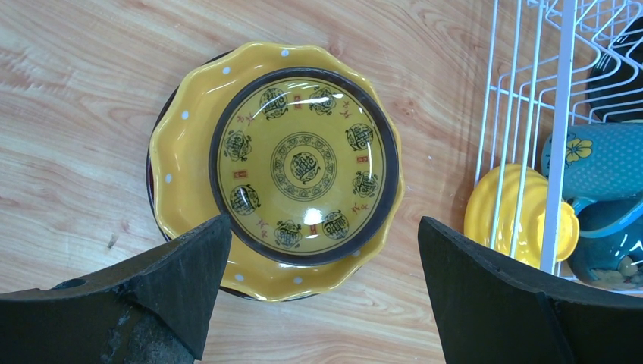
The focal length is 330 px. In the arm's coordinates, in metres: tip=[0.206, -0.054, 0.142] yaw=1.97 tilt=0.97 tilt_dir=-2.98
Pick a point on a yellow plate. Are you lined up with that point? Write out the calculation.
Yellow plate: pixel (303, 167)
Spot straight below the gripper: (275, 212)
Offset right in the image ≈ 0.021 m
Offset up in the image ≈ 0.035 m
Image right, in the arm's axes = (cos(yaw), sin(yaw)) = (cos(1.97), sin(1.97)) = (-0.389, 0.921)
Image up, in the arm's axes = (-sin(yaw), cos(yaw)) = (-0.921, -0.389)
Move = offset right × image right + offset up × image up = 0.021 × (-0.389, 0.921) + 0.035 × (-0.921, -0.389) = (-0.040, 0.006) m
Goal = tip + move = (0.206, -0.054) + (-0.040, 0.006) = (0.166, -0.048) m
Length of the move = √((-0.040)² + 0.006²) = 0.040 m
Lined up (within 0.02 m)? 0.040 ≥ 0.02, so no
